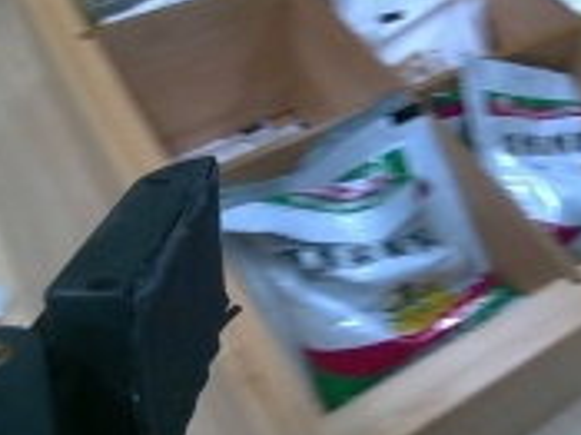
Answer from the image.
### Estimate the distance between the camera and the spot at pixel (340, 81).
23.3 centimetres

### Please estimate how far the spot at pixel (483, 396) lies from the spot at pixel (579, 224).
6.2 centimetres

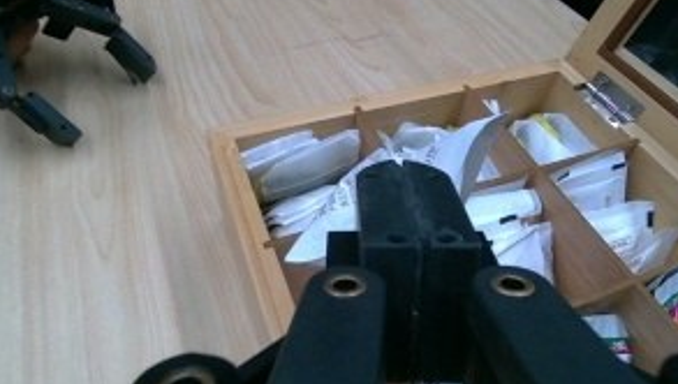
### Estimate the distance between the camera and the spot at pixel (459, 116).
30.1 centimetres

### Please estimate how far the spot at pixel (656, 248) lies from the spot at pixel (519, 149).
8.6 centimetres

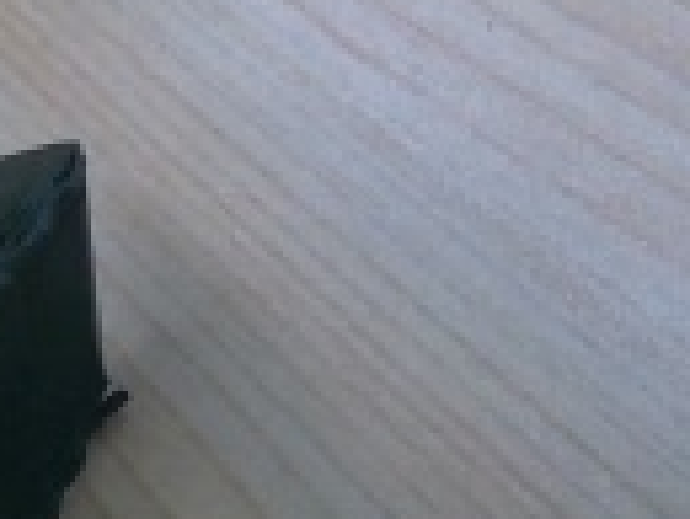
### Estimate the distance between the camera and the spot at pixel (681, 125).
11.4 centimetres

### Please estimate how far the spot at pixel (526, 77) lies from the spot at pixel (18, 248).
6.0 centimetres

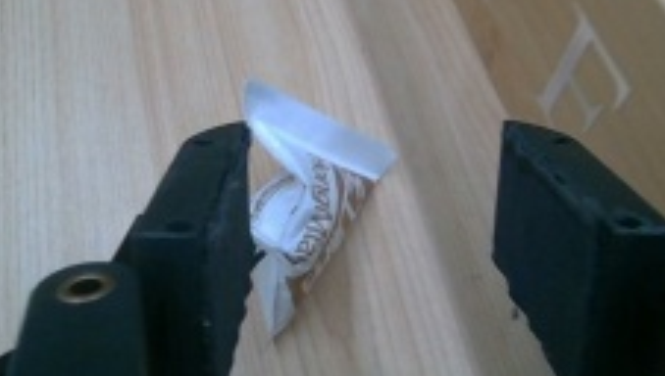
### Estimate the distance between the camera and the sachet at (301, 186).
16.8 centimetres

### Please estimate how far the sachet at (301, 186) lies from the spot at pixel (169, 92).
5.9 centimetres

